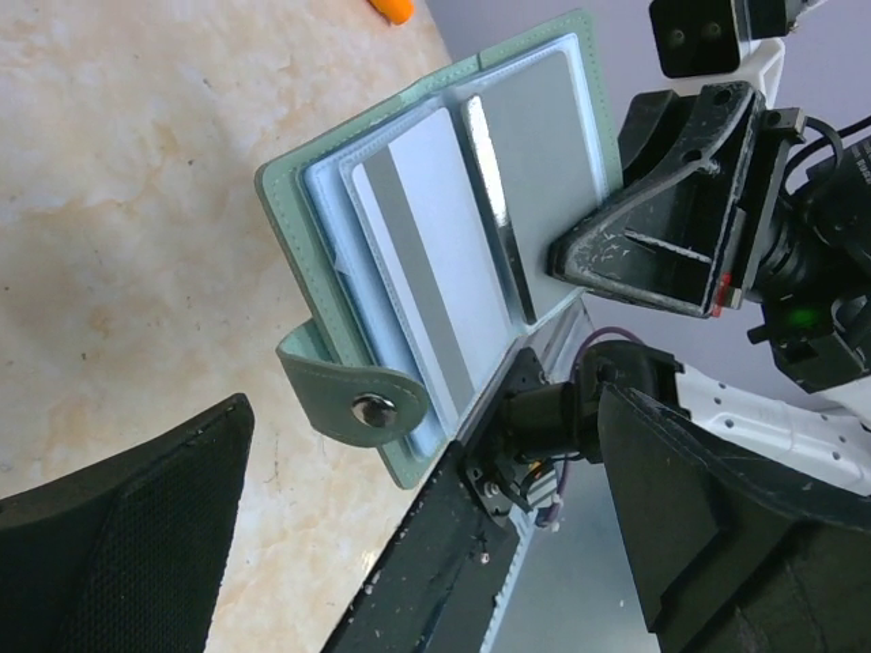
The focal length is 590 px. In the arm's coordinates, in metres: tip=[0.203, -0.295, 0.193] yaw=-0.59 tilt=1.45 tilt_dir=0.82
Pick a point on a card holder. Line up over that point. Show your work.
Card holder: pixel (362, 400)
Going straight down, the gripper lands at: (94, 497)
Error right in the picture ≈ -0.016 m, ignoring height (the point only appears right of the landing spot because of the viewpoint)
Error up in the picture ≈ -0.002 m
Picture right, in the arm's axes = (cos(yaw), sin(yaw)) = (cos(-0.59), sin(-0.59)) = (0.831, -0.556)
Picture up, in the arm's axes = (-sin(yaw), cos(yaw)) = (0.556, 0.831)
Move = error right × picture right + error up × picture up = -0.016 × (0.831, -0.556) + (-0.002) × (0.556, 0.831) = (-0.014, 0.007) m
New position = tip + move = (0.203, -0.295) + (-0.014, 0.007) = (0.189, -0.288) m
Distance to move = √((-0.014)² + 0.007²) = 0.016 m
Lined up before the move (within 0.02 m)? 0.016 < 0.02, so yes
